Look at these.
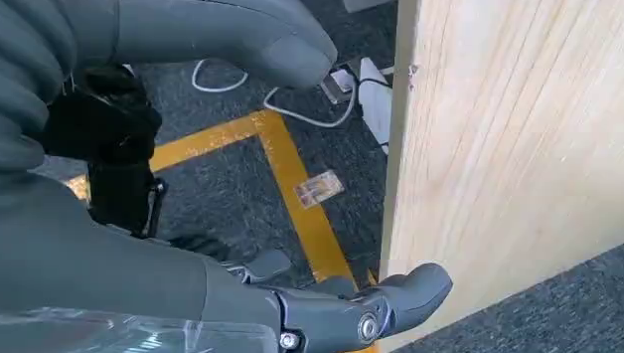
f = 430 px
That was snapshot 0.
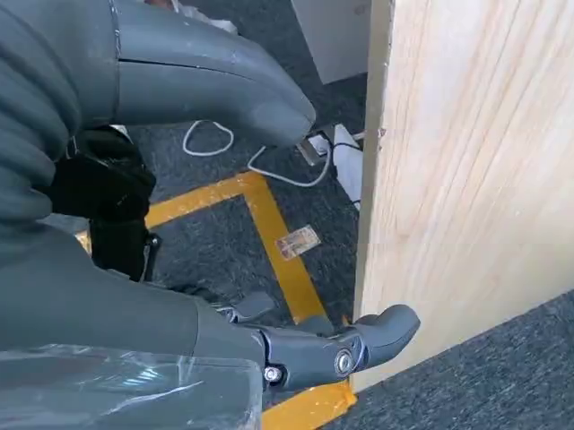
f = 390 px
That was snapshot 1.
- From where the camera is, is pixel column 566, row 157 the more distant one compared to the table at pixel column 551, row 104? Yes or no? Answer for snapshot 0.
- Yes
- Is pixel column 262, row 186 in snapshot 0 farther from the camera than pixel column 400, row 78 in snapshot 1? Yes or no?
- Yes
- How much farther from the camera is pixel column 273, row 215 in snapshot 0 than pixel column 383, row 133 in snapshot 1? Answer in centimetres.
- 60.0 cm
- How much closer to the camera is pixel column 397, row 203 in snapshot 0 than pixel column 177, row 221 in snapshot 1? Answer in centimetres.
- 56.8 cm
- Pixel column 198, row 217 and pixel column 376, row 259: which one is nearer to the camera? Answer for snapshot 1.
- Pixel column 376, row 259
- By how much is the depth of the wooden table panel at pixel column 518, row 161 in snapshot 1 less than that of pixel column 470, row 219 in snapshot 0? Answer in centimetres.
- 9.3 cm
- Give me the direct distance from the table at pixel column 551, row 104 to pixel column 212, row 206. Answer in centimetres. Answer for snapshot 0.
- 64.4 cm
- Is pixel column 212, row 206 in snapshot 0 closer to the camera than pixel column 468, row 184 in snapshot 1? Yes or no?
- No
